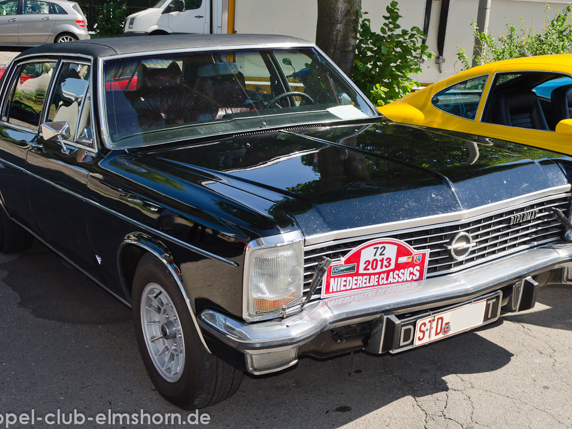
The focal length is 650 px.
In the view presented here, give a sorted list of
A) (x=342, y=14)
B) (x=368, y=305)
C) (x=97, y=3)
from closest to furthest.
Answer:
(x=368, y=305) → (x=342, y=14) → (x=97, y=3)

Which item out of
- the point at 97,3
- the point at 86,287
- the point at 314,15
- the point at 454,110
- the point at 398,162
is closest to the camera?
the point at 398,162

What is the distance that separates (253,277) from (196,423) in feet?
3.11

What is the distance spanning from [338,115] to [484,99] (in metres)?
1.86

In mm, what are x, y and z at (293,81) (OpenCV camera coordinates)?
(47, -868, 4223)

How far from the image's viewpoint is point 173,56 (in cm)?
378

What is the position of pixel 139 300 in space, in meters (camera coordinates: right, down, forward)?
(-0.71, 0.42, 3.13)

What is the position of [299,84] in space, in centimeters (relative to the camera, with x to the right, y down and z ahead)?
(9, -85, 421)

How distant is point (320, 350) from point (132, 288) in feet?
3.44

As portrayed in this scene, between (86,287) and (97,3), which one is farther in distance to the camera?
(97,3)

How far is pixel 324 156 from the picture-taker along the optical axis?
10.7ft

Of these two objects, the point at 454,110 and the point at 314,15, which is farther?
the point at 314,15

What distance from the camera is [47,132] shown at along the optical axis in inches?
146

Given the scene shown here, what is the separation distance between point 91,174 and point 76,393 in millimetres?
1124

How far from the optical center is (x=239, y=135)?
365 cm

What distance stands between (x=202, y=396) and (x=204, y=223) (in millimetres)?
832

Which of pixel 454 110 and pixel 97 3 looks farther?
pixel 97 3

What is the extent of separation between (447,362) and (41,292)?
9.15 ft

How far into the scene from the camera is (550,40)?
29.8 ft

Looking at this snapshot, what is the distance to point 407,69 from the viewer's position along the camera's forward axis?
7.77 metres

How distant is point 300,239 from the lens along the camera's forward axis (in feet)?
8.09

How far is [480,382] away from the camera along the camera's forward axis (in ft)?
10.9

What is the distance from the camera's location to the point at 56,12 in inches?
729
